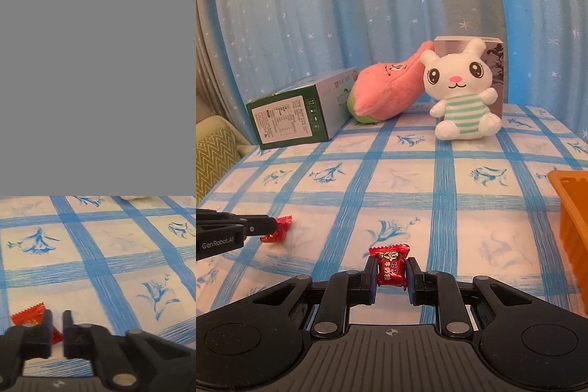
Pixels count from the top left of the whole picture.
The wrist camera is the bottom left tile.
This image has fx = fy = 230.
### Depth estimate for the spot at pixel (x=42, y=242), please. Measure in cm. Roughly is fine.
28

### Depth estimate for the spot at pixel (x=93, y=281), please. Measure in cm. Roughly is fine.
26

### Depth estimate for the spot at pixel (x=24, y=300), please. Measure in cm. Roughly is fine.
22

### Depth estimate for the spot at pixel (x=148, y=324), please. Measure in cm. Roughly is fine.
23

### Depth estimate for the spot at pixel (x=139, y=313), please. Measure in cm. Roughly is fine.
24

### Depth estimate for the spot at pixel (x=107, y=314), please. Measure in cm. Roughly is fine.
23

